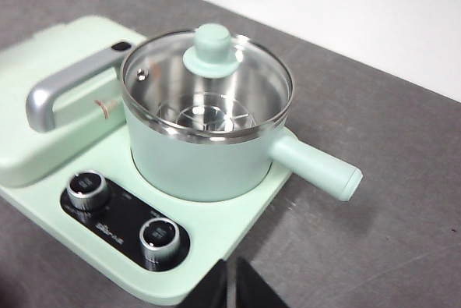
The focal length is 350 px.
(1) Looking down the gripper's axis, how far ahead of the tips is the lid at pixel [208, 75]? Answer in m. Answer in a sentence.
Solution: Along the tool axis, the lid at pixel [208, 75] sits beyond the tool tip by 0.209 meters.
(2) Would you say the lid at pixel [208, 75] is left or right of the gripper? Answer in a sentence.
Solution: For alignment with the lid at pixel [208, 75], the direction of travel is left.
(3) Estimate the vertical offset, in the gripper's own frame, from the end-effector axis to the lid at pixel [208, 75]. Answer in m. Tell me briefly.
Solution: Go 0.052 meters up.
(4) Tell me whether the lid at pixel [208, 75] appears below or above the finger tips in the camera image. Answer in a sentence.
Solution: The lid at pixel [208, 75] appears above the finger tips in the camera image.
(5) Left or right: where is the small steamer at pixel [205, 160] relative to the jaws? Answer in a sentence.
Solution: To grasp the small steamer at pixel [205, 160], the jaws have to slide left.
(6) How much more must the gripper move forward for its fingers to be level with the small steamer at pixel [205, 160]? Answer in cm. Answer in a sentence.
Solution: Projected onto the approach axis, the distance from the fingertips to the small steamer at pixel [205, 160] comes to 17.8 centimeters.
